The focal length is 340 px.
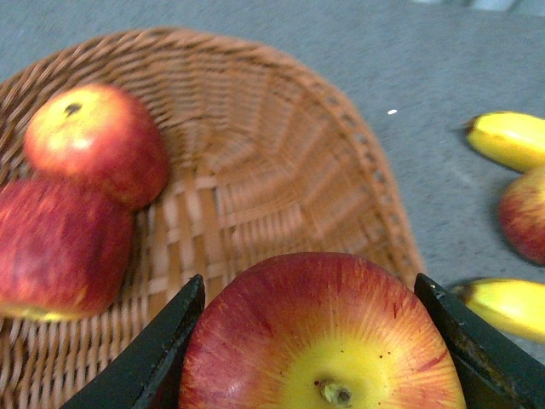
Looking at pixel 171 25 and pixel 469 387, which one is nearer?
pixel 469 387

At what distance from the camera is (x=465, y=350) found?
0.073 metres

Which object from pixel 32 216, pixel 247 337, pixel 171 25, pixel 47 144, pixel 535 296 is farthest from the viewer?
pixel 171 25

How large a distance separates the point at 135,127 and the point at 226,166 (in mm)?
76

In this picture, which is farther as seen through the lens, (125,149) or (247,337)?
(125,149)

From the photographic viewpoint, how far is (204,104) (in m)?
0.247

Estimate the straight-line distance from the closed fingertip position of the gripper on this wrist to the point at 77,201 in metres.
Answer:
0.112

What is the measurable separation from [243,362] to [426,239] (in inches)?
8.47

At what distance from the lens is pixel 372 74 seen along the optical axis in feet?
1.062

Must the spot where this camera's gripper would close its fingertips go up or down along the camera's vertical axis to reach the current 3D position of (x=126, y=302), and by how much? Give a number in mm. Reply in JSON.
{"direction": "down", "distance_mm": 32}

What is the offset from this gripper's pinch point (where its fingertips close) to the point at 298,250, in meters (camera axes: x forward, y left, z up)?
(0.115, -0.008, -0.005)

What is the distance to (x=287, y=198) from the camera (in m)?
0.233

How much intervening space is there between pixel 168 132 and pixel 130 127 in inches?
2.92

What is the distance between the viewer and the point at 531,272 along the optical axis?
242 mm

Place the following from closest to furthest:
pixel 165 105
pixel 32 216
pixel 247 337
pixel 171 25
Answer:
1. pixel 247 337
2. pixel 32 216
3. pixel 165 105
4. pixel 171 25

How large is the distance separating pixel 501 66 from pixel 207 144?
321 millimetres

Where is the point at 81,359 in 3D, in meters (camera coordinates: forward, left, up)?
(0.180, 0.102, -0.080)

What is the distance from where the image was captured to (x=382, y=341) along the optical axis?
0.228ft

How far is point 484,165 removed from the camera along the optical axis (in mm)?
284

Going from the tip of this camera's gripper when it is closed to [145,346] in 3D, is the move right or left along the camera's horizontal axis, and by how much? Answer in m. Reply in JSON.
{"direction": "left", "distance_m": 0.035}

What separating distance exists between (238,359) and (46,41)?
35.9 centimetres

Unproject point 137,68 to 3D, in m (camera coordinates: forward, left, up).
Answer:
(0.224, 0.089, 0.093)

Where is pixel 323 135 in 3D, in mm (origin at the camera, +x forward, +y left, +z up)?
(216, -32, 47)

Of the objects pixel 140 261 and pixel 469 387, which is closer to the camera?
pixel 469 387

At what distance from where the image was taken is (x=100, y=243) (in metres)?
0.154

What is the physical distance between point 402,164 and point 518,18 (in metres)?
0.289

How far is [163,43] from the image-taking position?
221 mm
